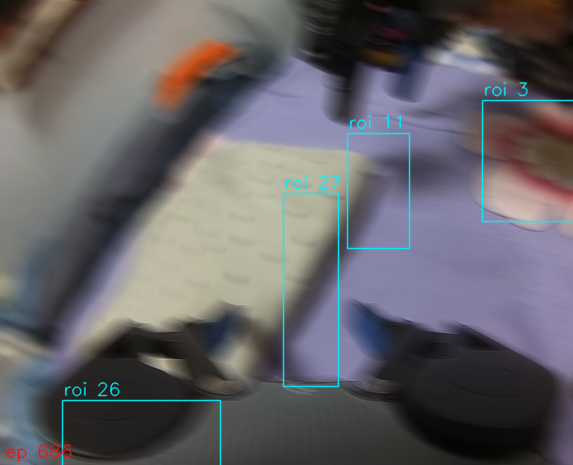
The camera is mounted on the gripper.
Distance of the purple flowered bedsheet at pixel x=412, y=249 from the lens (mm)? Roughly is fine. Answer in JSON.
{"value_mm": 156}
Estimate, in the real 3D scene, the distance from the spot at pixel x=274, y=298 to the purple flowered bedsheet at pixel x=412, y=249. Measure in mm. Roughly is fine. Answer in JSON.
{"value_mm": 93}
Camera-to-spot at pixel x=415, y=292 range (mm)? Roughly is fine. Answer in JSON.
{"value_mm": 141}
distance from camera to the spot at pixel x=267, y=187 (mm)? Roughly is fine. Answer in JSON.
{"value_mm": 228}
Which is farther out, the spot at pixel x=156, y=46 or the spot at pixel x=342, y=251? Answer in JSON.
{"value": "spot at pixel x=156, y=46"}
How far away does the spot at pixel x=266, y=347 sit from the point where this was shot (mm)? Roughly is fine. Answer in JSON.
{"value_mm": 161}
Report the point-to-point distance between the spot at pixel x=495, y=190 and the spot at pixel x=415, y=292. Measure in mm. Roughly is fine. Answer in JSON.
{"value_mm": 93}
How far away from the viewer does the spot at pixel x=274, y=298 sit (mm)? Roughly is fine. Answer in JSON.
{"value_mm": 171}
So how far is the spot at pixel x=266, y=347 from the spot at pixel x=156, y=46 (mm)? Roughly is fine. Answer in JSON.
{"value_mm": 1406}
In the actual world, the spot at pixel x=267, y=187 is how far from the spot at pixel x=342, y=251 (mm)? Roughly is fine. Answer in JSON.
{"value_mm": 91}
